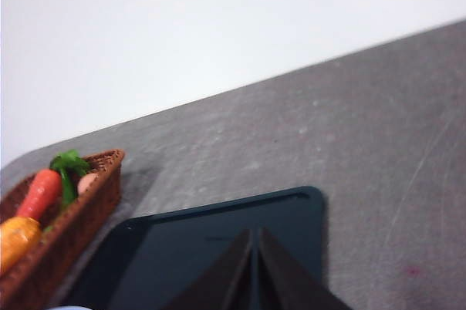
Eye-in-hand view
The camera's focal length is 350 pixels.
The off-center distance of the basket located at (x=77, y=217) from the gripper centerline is two hundred two millimetres left.
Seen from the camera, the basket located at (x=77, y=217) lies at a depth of four hundred one millimetres.
